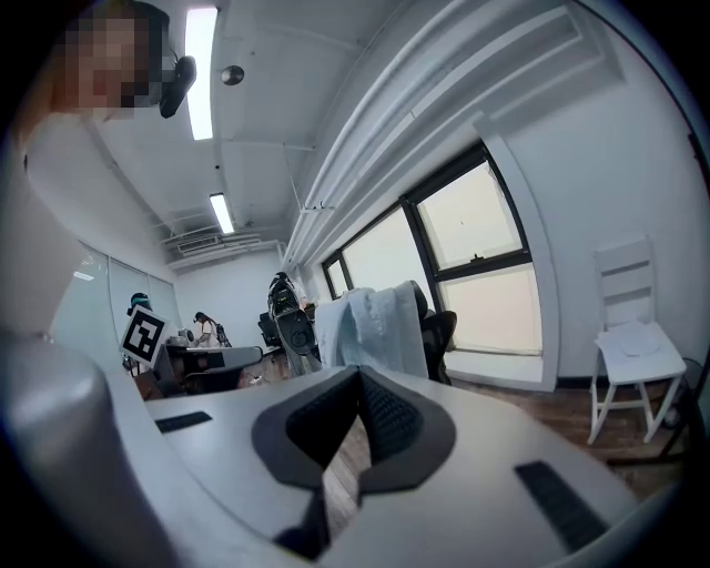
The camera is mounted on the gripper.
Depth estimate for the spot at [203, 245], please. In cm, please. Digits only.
285.5
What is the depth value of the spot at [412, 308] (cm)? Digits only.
36.9
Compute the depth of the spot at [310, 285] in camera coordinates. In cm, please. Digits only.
398.1
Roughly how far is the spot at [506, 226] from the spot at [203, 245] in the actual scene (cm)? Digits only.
486.8
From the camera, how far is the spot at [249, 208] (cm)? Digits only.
303.6
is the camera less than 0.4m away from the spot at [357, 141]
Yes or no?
No.
